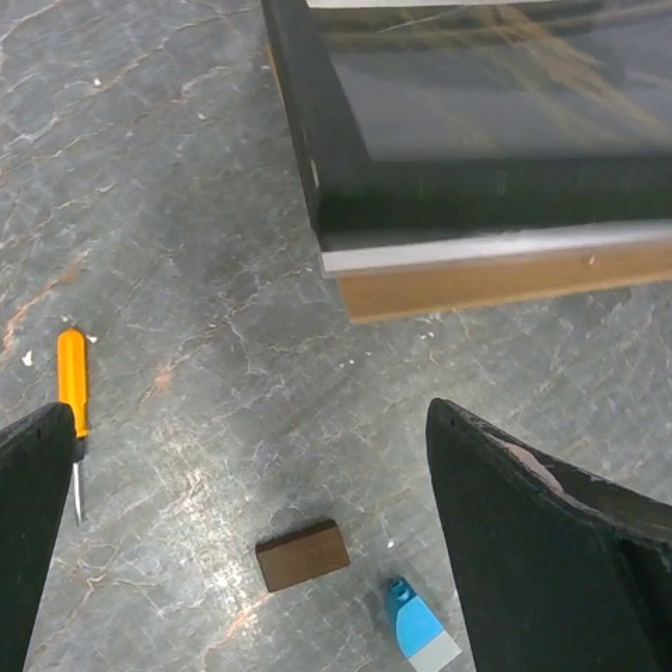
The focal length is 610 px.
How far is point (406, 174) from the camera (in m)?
0.187
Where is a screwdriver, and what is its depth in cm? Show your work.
Pixel: (70, 342)
Edges: (71, 328), (77, 521)
Size in pixels = √((77 - 71)² + (521 - 328)²) = 193 px
Actual size ≈ 13.5 cm
Distance = focal length · actual size / size in pixels = 610 · 13.5 / 193 = 42.7 cm
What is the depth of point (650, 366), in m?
0.437
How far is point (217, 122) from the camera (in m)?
0.439
